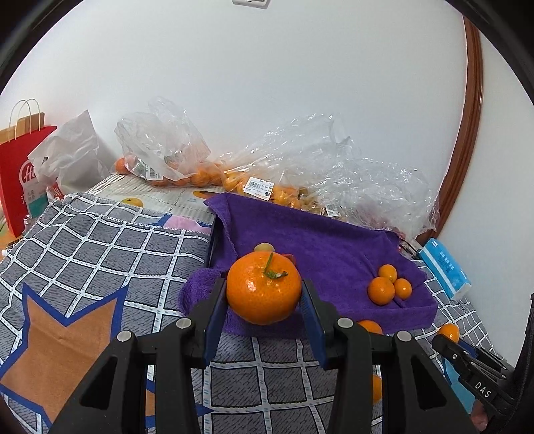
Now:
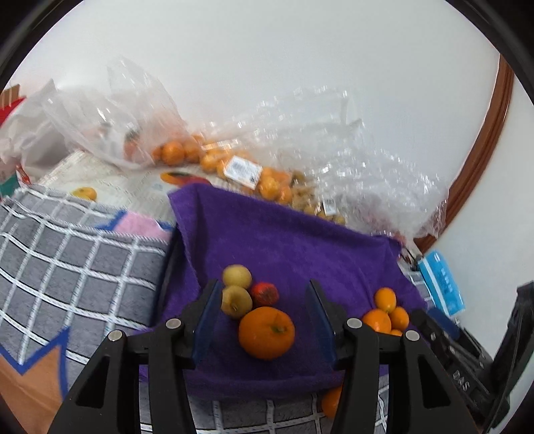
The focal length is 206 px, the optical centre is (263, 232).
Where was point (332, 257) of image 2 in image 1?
[337, 246]
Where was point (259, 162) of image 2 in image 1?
[271, 180]
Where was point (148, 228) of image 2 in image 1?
[190, 225]
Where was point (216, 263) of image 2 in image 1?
[246, 246]
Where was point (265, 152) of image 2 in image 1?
[274, 172]
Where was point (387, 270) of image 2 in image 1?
[387, 254]
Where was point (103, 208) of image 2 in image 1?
[150, 212]
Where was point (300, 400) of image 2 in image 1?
hidden
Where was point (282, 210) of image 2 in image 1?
[293, 212]
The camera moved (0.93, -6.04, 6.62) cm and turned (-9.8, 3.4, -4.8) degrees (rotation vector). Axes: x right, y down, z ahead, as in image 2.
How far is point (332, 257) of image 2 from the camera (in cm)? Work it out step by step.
Match in image 1: (337, 246)
Lens distortion: small
With the camera's turn undone = (337, 246) rotated by (9.8, -3.4, 4.8) degrees = (324, 216)
Parallax in y = 216 - 257 = -41 px
Pixels from centre = 216 - 232 = -16 px
Depth = (focal length * move down - pixels from centre * move ahead) / parallax = (206 * (-6.04) - (-16) * 6.62) / (-41) = (-1244.24 - (-105.92)) / (-41) = -1138.32 / (-41) = 27.8 cm
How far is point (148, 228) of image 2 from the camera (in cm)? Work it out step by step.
Match in image 1: (190, 225)
Lens distortion: too large to triangulate
Depth: about 19.6 cm
